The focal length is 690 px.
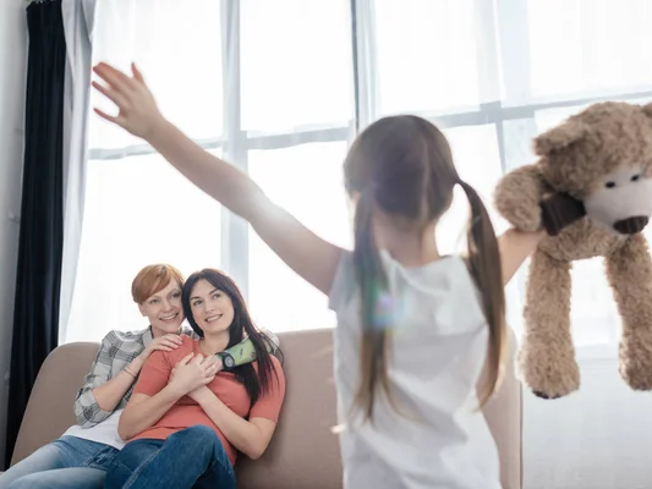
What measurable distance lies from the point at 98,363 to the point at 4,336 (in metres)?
0.96

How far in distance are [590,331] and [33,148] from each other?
95.8 inches

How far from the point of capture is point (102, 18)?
308 cm

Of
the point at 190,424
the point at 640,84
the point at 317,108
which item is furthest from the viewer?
the point at 317,108

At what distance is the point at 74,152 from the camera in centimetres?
302

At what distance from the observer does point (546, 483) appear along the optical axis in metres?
2.17

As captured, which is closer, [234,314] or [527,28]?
[234,314]

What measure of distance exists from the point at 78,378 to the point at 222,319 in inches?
27.7

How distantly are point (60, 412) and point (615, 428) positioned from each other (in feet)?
6.05

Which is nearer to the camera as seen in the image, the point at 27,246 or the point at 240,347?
the point at 240,347

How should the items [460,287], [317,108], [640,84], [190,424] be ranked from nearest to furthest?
1. [460,287]
2. [190,424]
3. [640,84]
4. [317,108]

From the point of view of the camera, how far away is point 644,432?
2.15 metres

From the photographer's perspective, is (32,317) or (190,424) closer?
(190,424)

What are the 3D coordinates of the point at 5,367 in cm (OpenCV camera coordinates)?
(-136, 52, 294)

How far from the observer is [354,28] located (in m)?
2.73

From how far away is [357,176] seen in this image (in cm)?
97

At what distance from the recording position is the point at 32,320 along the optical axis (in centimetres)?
289

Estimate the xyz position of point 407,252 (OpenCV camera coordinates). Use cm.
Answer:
(12, 1, 99)

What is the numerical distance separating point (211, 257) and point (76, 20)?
1281mm

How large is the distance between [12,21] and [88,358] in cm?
169

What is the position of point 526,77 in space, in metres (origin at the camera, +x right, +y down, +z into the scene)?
(0.71, -0.60, 2.45)

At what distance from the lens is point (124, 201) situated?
9.72 feet

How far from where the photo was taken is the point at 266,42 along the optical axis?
2876 mm
